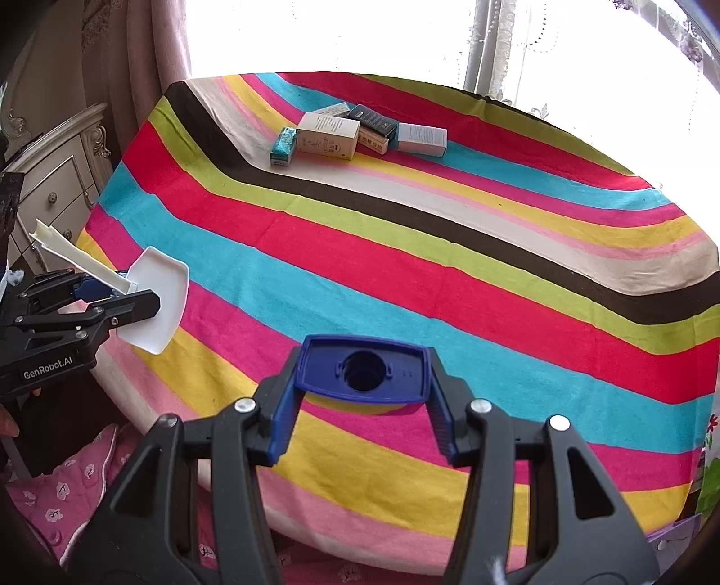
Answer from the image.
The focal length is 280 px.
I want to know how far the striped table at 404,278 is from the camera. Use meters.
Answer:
0.263 m.
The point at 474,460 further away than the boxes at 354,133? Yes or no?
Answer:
No.
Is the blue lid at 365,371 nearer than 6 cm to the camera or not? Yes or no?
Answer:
No.
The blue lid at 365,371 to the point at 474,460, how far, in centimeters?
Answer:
5.4 cm.
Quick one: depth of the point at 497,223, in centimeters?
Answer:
34.8 cm.
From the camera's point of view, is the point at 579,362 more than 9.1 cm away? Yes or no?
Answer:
Yes.
